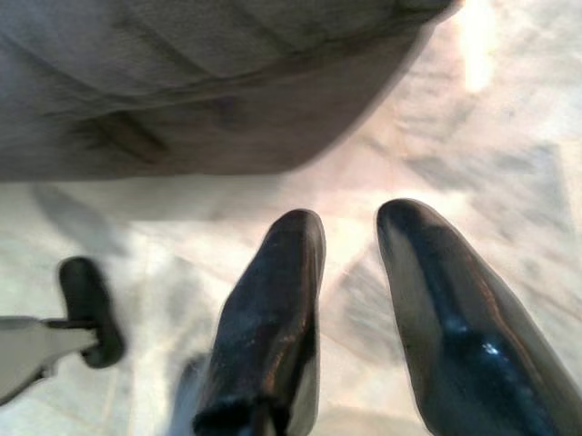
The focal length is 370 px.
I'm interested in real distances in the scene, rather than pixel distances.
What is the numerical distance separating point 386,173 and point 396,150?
0.05 m

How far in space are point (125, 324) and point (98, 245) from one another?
14.8 centimetres

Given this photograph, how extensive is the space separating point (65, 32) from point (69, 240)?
0.60 meters

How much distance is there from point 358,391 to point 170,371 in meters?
0.31

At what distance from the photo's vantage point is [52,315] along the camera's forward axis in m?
0.67

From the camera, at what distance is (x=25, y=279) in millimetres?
680

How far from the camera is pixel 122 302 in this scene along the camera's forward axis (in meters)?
0.64

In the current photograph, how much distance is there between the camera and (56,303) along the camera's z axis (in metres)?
0.67

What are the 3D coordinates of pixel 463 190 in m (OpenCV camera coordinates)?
(0.308, -0.039, 0.649)

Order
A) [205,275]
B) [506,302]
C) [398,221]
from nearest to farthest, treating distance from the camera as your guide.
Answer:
1. [506,302]
2. [398,221]
3. [205,275]

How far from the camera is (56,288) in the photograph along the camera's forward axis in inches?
26.68

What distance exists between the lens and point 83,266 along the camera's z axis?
644mm

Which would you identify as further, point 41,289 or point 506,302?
point 41,289

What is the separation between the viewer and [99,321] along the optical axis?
61.1 centimetres

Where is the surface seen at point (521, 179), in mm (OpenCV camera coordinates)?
(404, -58, 636)

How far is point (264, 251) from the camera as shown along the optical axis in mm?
73

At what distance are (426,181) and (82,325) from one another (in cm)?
61.3

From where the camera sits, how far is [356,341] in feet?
2.03

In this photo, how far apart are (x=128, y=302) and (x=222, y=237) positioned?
200 mm

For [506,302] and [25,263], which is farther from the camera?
[25,263]

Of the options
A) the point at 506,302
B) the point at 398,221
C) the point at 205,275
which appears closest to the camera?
the point at 506,302

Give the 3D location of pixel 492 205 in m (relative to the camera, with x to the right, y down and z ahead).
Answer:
(0.355, -0.012, 0.640)

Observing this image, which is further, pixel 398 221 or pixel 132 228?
pixel 132 228
